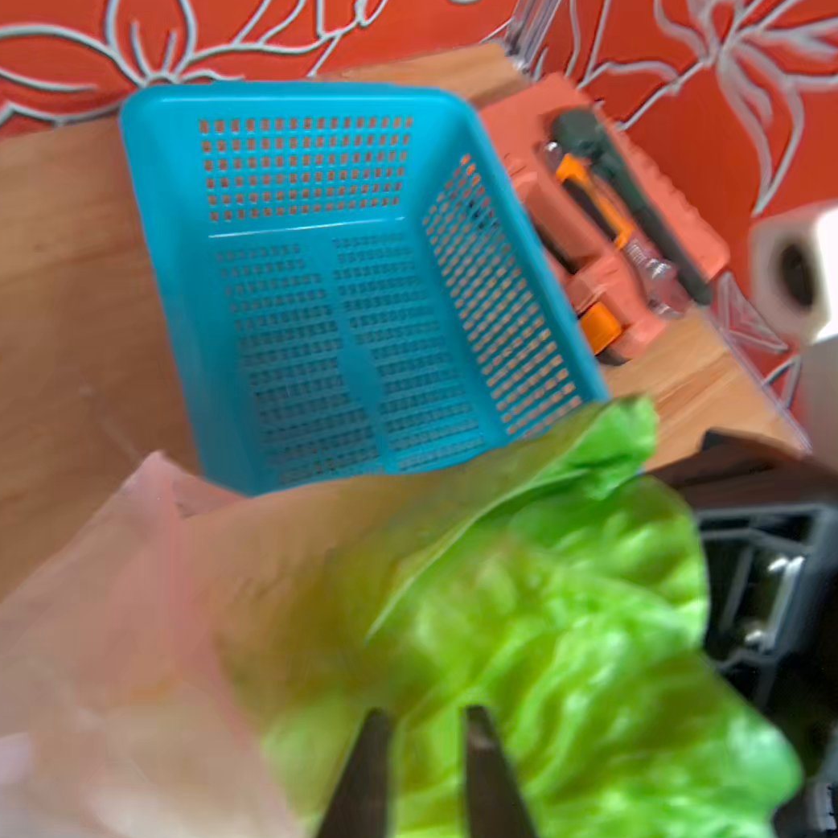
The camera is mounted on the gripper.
**Question:** left shift needed to align gripper with the teal basket at (379, 343)?
**Answer:** Yes.

**Question:** How far forward is the teal basket at (379, 343), measured from the fingertips along where the gripper points? Roughly is fine.
**Answer:** Looks like 377 mm.

